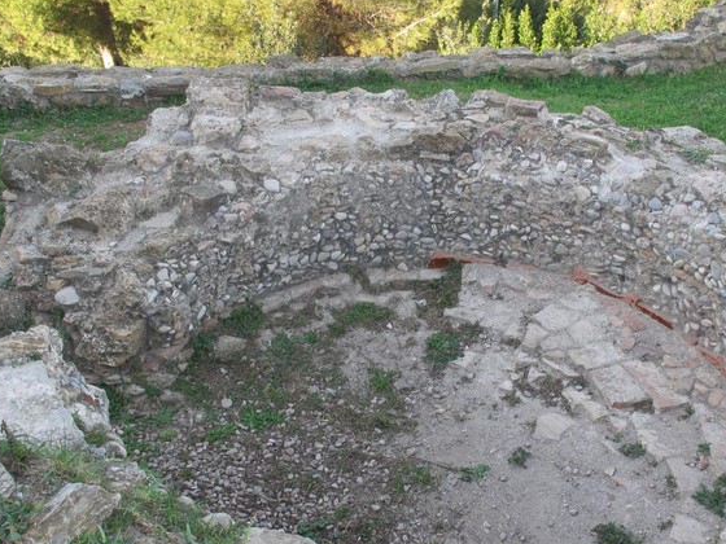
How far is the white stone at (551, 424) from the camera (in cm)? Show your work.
Opposite edges: (535, 424), (573, 424)
True size ≈ 31.4 cm
Size in pixels = 573 − 535 = 38 px
Focal length ≈ 790 px
Depth = focal length × true size ÷ size in pixels = 790 × 31.4 ÷ 38 = 652.8 cm
